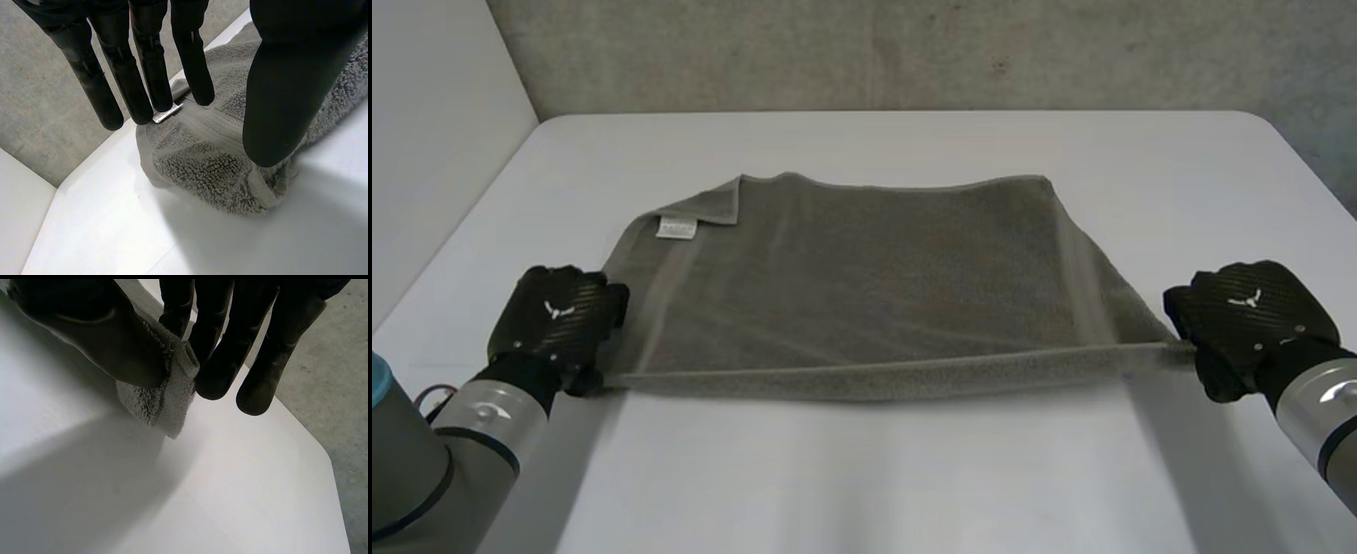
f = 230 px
How far do you reckon the grey floor seen at (x=345, y=423) is from the point at (x=78, y=374)?
67.8cm
How far do you reckon the point at (x=287, y=528) is from the point at (x=302, y=364)?
48.1cm
How far do you reckon the point at (x=249, y=354) is from the point at (x=251, y=354)?
0.5cm
How far do you reckon the point at (x=166, y=535) is from the point at (x=359, y=396)?
63.9cm
Between the point at (x=287, y=528) and the grey floor seen at (x=345, y=423), how much farther out is the latter?
33.6cm
